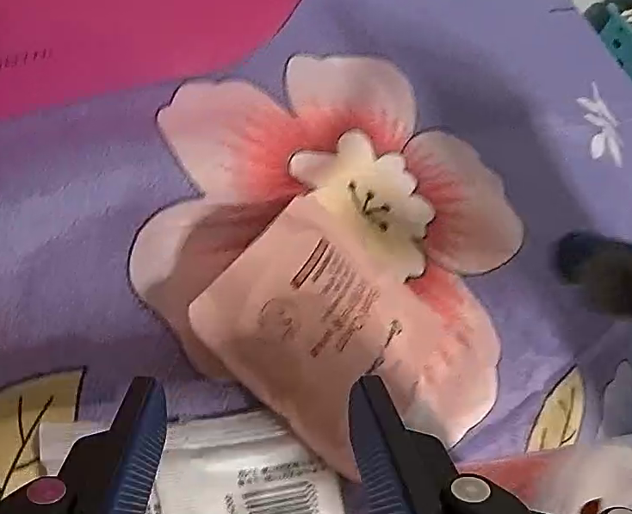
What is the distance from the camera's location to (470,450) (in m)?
0.176

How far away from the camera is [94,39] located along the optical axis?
138mm

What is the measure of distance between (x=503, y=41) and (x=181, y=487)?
301 mm

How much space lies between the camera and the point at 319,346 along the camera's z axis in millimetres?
150

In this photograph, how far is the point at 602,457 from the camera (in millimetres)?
101

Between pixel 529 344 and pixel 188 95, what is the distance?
0.547ft

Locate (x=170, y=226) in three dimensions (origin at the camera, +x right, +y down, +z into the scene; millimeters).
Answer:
(-45, -9, 162)

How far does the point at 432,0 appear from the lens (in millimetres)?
286

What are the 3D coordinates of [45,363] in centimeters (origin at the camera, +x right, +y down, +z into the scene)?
(-7.3, 3.0, 13.0)

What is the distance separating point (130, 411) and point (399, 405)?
98mm

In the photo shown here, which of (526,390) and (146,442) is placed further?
(526,390)

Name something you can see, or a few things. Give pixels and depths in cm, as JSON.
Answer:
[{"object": "pink sachet", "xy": [326, 312], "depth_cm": 15.8}]

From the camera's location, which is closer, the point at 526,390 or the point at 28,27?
the point at 28,27

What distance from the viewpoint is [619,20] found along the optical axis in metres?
0.671

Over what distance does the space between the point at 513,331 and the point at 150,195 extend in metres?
0.148

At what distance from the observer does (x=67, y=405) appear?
128 mm

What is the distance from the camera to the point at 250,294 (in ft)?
0.461

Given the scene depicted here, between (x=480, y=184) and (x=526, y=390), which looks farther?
(x=480, y=184)
